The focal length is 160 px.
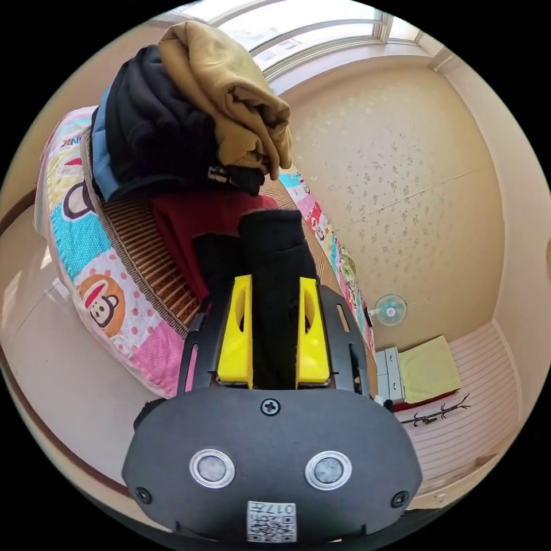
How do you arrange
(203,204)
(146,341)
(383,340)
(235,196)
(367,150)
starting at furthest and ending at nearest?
(383,340) → (367,150) → (235,196) → (203,204) → (146,341)

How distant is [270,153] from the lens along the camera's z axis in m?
0.211

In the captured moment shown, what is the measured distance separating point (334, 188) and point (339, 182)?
89 mm

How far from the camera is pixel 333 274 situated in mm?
1096

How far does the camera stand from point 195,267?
0.737 ft

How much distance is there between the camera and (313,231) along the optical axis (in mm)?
1055

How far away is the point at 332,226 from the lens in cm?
179.5

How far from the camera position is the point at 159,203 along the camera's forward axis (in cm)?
20.1

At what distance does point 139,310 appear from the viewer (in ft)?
0.559

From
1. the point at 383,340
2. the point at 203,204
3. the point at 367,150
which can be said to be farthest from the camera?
the point at 383,340

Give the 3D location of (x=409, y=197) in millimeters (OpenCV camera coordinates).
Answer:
(1476, -944, 1305)

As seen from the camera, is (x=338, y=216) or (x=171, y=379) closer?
(x=171, y=379)

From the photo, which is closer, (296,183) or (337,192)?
(296,183)

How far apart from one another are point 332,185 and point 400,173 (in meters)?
0.822

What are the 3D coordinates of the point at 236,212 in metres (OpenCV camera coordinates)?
(-0.084, -0.137, 0.301)

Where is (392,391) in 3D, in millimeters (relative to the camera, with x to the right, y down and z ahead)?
(1779, 1707, 1772)

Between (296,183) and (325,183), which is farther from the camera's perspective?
(325,183)

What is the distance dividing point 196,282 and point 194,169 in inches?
6.66

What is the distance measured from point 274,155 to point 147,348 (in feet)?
1.142

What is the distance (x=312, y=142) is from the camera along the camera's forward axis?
133.4cm

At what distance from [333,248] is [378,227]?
2.339 ft

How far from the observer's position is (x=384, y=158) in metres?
1.190

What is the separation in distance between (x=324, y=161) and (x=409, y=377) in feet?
11.066
